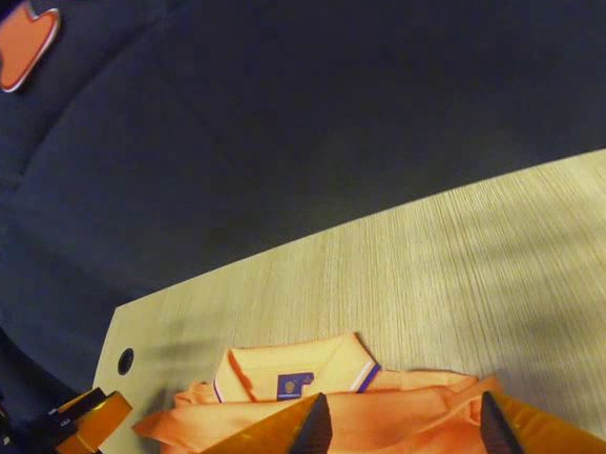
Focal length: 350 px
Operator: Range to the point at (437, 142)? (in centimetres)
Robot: 27.0
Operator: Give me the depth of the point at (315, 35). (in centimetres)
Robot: 19.7
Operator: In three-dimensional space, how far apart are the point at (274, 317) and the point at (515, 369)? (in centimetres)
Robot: 23.3
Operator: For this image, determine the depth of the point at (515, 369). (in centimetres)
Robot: 17.2
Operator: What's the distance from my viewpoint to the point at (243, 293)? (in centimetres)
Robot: 39.0
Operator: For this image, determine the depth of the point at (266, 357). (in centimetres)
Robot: 29.8
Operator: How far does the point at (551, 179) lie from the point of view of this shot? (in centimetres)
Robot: 26.1
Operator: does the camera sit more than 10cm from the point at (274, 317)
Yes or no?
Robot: yes
